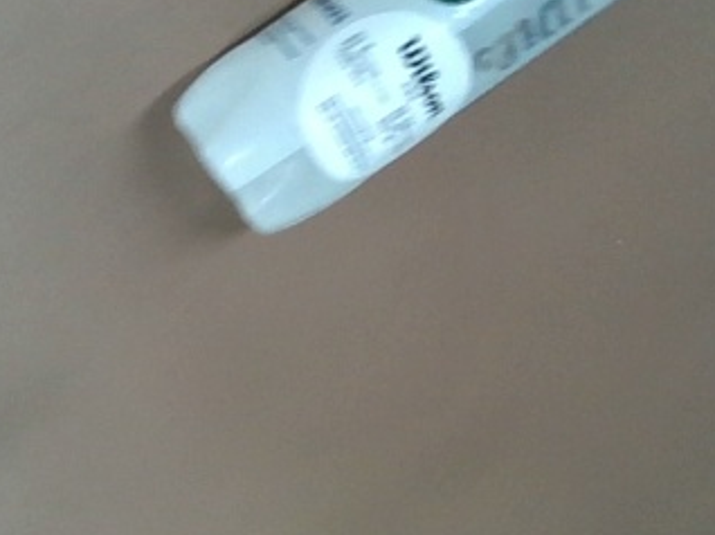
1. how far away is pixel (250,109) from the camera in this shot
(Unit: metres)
Around 0.325 m.
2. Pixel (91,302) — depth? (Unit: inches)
Roughly 15.8 in from the viewpoint.
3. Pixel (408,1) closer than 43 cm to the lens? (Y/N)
Y.
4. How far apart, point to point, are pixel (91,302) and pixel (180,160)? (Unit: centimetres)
About 8.0 cm.
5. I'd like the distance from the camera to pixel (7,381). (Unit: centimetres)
Roughly 40.5 cm.
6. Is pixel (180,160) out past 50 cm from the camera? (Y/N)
N.
